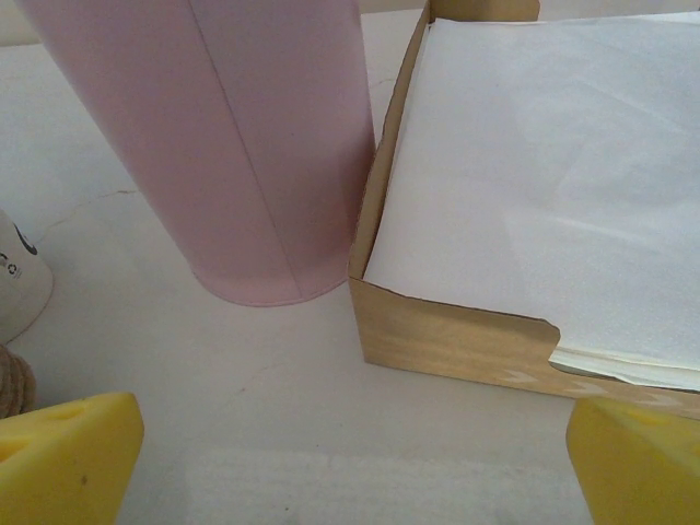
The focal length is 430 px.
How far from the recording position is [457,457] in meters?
0.15

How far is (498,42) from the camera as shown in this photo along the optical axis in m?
0.22

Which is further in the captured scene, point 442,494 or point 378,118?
point 378,118

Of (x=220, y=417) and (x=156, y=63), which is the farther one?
(x=220, y=417)

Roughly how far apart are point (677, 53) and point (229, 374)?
0.26m

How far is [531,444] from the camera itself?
14.6 centimetres

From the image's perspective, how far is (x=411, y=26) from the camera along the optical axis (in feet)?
1.16

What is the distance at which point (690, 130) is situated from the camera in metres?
0.17

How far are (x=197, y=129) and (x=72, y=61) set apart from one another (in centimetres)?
3.4

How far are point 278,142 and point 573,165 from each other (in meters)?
0.11

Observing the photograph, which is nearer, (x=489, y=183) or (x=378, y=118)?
(x=489, y=183)

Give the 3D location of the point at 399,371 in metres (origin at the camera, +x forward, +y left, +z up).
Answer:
(0.168, -0.020, -0.043)

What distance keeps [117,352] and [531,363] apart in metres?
0.17

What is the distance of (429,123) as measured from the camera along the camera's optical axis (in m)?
0.20

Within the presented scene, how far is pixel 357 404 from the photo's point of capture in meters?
0.16

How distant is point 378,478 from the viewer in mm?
146

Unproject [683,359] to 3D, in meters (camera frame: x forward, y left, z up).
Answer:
(0.120, -0.094, -0.027)
